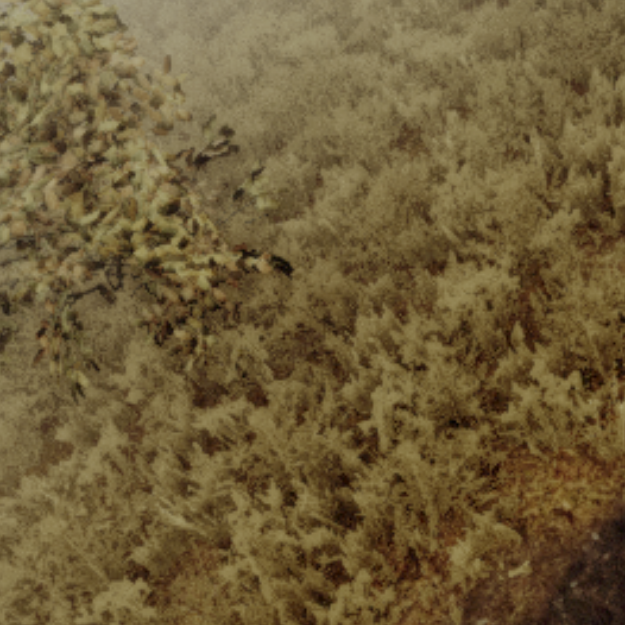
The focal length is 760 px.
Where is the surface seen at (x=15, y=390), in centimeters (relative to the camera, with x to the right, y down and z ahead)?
(-223, 55, 593)

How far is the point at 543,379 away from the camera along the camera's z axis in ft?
12.3

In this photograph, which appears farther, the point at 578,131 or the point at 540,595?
the point at 578,131

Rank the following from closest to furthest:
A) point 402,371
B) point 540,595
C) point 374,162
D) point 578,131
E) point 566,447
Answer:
point 540,595
point 566,447
point 402,371
point 578,131
point 374,162

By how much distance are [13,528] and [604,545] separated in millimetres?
3592

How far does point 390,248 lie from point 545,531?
6.74ft

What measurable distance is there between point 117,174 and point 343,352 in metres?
1.72

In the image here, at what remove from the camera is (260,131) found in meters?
6.84

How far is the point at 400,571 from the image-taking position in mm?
4034

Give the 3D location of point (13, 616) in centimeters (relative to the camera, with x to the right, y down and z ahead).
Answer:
(-172, 172, 471)

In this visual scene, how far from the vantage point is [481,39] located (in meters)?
6.26

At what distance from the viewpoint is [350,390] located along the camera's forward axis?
182 inches

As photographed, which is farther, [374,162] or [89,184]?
[374,162]

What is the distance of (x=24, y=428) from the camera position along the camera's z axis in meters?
5.65

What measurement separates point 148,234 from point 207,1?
6.55 metres

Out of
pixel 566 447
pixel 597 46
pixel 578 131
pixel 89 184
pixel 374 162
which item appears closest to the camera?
pixel 566 447

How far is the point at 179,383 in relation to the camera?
5160 mm

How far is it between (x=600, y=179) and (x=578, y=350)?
4.58 ft

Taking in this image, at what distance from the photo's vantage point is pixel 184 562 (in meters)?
4.64

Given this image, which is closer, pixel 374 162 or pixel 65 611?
pixel 65 611

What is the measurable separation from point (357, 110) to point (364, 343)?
2751mm

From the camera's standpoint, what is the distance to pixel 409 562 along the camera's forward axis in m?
4.04

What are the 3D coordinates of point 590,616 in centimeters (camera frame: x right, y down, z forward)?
(125, 133, 353)
